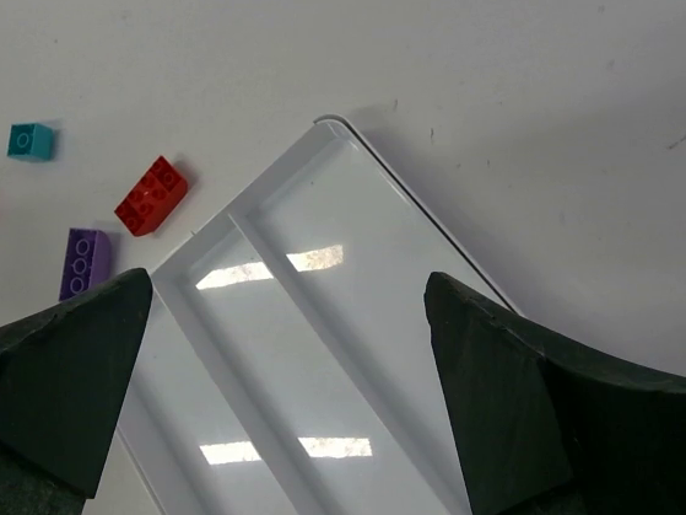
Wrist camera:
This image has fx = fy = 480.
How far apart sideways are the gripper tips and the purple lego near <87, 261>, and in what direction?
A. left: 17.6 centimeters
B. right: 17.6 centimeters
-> A. left: 17.6 centimeters
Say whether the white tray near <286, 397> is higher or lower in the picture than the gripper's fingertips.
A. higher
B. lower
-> B. lower
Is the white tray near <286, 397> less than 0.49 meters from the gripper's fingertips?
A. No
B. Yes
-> B. Yes
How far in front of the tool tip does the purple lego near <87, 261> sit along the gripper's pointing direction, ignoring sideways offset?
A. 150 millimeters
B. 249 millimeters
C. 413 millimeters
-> A. 150 millimeters
